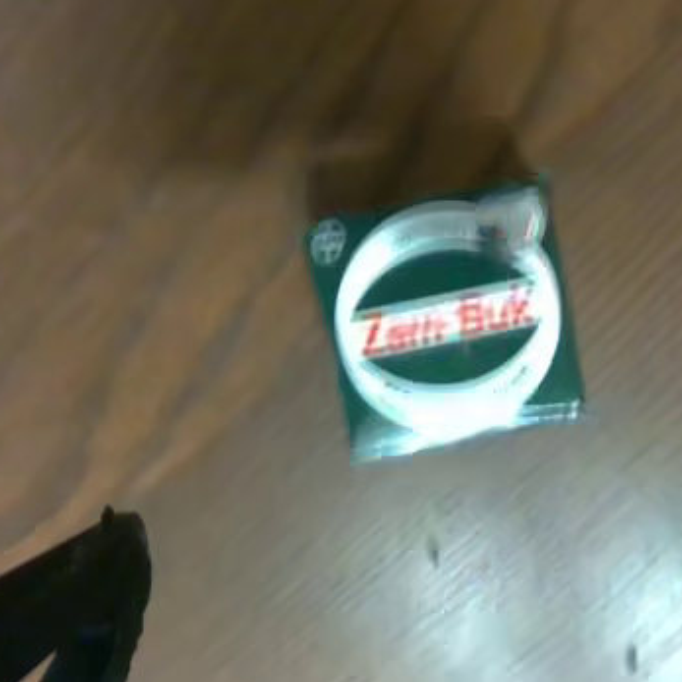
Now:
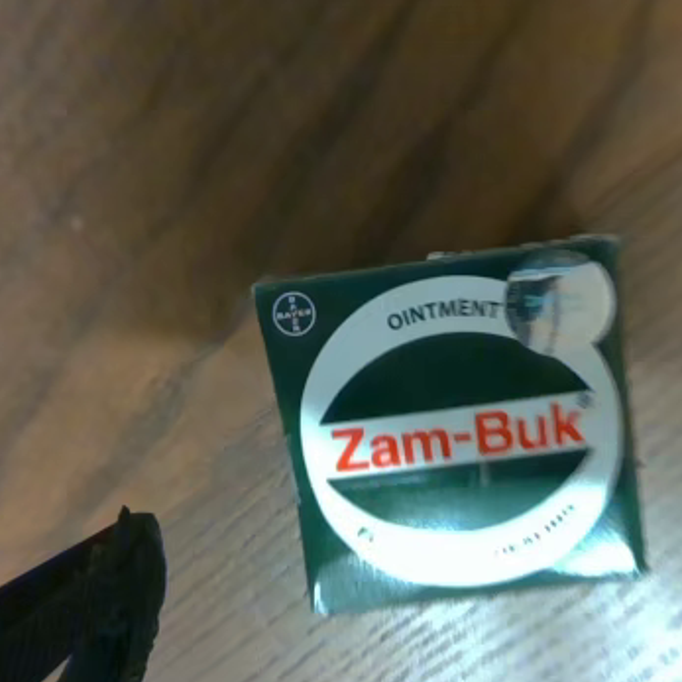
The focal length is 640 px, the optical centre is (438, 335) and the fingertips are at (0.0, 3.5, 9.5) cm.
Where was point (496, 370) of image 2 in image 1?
[470, 270]
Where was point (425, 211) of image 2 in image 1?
[415, 169]
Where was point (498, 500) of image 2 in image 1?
[476, 363]
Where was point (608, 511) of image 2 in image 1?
[553, 370]
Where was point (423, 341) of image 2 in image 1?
[420, 253]
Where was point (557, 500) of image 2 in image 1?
[516, 360]
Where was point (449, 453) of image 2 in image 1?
[441, 331]
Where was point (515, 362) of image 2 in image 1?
[483, 264]
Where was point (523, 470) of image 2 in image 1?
[492, 341]
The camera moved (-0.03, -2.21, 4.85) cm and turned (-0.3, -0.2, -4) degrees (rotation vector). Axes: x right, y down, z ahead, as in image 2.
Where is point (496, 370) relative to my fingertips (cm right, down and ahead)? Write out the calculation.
Same point in image 1: (470, 270)
Lens distortion: small
Without the rotation = (470, 270) rotated by (0.3, 0.2, 4) degrees = (477, 269)
Disparity in y = 269 - 370 = -101 px
Pixels from centre = 269 - 335 = -66 px
Depth = (focal length × move down - pixels from centre × move ahead) / disparity = (640 × (-2.21) - (-66) × 4.85) / (-101) = (-1414.4 - (-320.1)) / (-101) = -1094.3 / (-101) = 10.8 cm
Right of the camera = (x - centre x) × depth / focal length = (496 - 438) × 10.8 / 640 = 1.0 cm
Down from the camera = (y - centre y) × depth / focal length = (370 - 335) × 10.8 / 640 = 0.6 cm
From the fingertips = (right, down, depth) - fingertips = (1.0, 0.6, 10.8) - (0.0, 3.5, 9.5) = (1.0, -2.9, 1.3) cm
If I closed now, would that point be between the fingertips? no
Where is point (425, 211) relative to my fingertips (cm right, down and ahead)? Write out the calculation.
Same point in image 1: (415, 169)
Lens distortion: small
Without the rotation = (415, 169) rotated by (0.3, 0.2, 4) degrees = (429, 164)
Disparity in y = 164 - 211 = -47 px
Pixels from centre = 164 - 335 = -171 px
Depth = (focal length × move down - pixels from centre × move ahead) / disparity = (640 × (-2.21) - (-171) × 4.85) / (-47) = (-1414.4 - (-829.35)) / (-47) = -585.05 / (-47) = 12.4 cm
Right of the camera = (x - centre x) × depth / focal length = (425 - 438) × 12.4 / 640 = -0.3 cm
Down from the camera = (y - centre y) × depth / focal length = (211 - 335) × 12.4 / 640 = -2.4 cm
From the fingertips = (right, down, depth) - fingertips = (-0.3, -2.4, 12.4) - (0.0, 3.5, 9.5) = (-0.3, -5.9, 2.9) cm
If I closed now, would that point be between the fingertips? no
